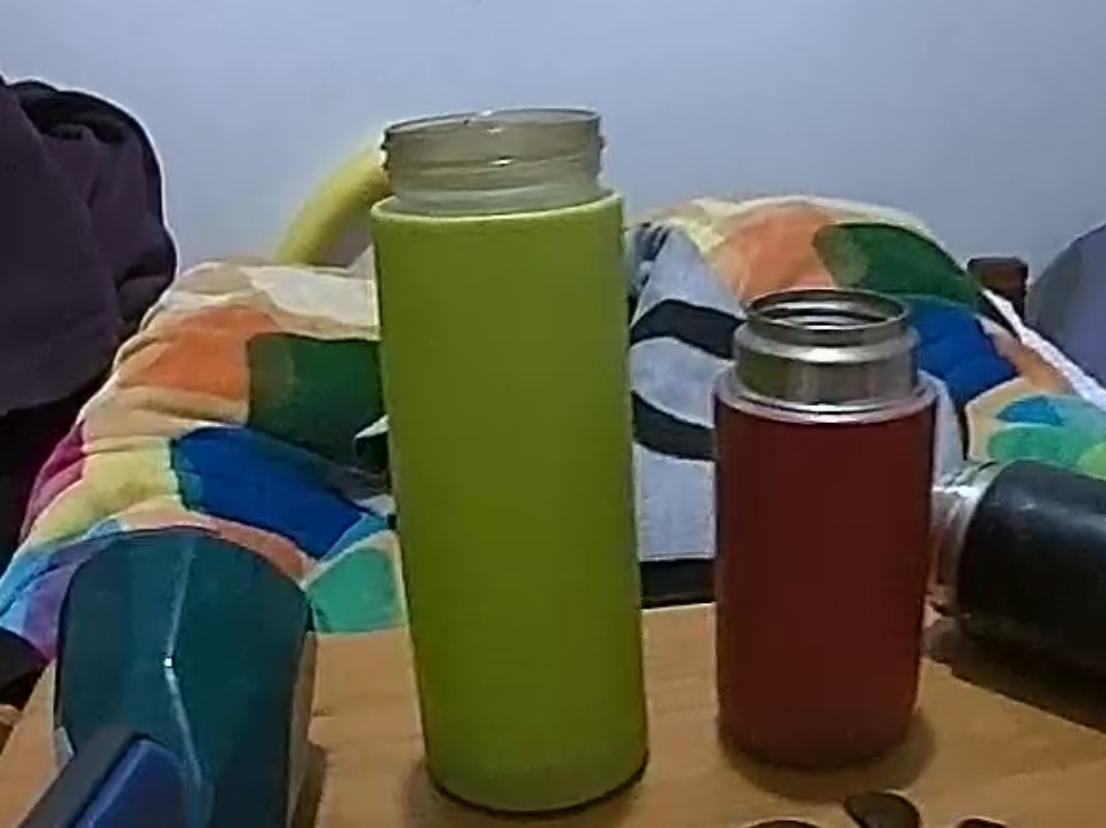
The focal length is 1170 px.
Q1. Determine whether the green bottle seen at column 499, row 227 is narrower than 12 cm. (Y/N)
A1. Y.

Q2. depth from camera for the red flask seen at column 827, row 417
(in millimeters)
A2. 287

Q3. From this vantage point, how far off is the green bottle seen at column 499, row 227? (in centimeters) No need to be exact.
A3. 26

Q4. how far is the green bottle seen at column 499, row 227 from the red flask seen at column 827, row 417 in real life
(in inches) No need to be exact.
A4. 4

